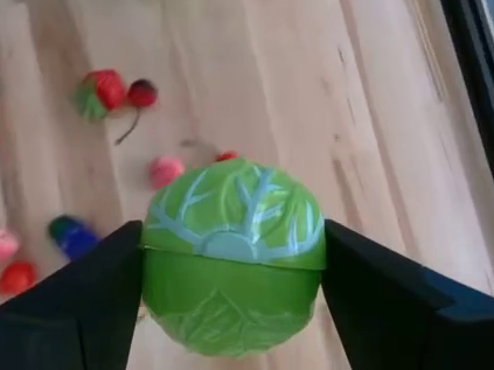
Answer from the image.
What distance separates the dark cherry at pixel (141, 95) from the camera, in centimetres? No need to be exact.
Depth: 29 cm.
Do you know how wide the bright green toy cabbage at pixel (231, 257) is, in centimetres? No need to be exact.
Around 4 cm across.
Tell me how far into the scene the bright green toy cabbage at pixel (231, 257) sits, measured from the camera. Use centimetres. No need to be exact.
Its depth is about 8 cm.
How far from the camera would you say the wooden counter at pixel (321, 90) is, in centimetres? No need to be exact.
Looks like 32 cm.
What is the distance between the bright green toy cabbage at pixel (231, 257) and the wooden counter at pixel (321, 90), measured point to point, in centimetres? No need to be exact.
About 27 cm.
